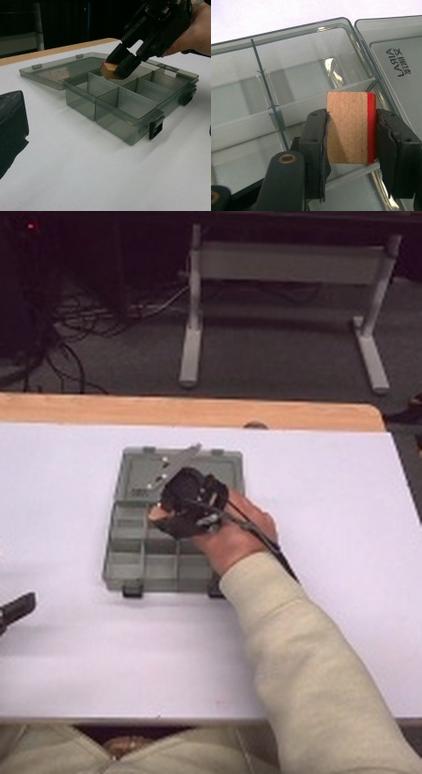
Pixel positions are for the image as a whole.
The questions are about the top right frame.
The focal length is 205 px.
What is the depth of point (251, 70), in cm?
15.0
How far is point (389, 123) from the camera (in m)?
0.082
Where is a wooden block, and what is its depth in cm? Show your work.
Pixel: (351, 127)
Opposite edges: (351, 91), (351, 163)
Span in pixels = 163 − 91 = 72 px
Real span ≈ 3.1 cm
Depth = focal length × real span ÷ span in pixels = 205 × 3.1 ÷ 72 = 8.8 cm
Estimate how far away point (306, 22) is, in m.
0.185
